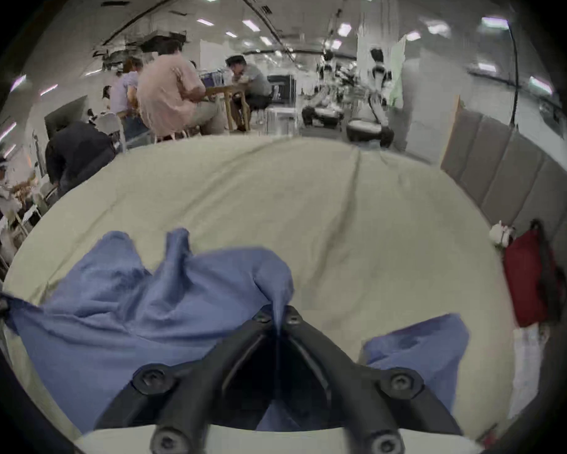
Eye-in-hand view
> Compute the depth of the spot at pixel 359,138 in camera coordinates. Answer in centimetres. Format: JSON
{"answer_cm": 217.7}
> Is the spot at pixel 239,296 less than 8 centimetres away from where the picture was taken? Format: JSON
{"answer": false}
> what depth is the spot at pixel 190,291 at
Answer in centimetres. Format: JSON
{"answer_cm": 15.8}
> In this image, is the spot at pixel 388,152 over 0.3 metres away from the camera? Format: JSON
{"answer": true}
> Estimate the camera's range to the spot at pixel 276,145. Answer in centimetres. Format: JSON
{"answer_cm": 55.3}
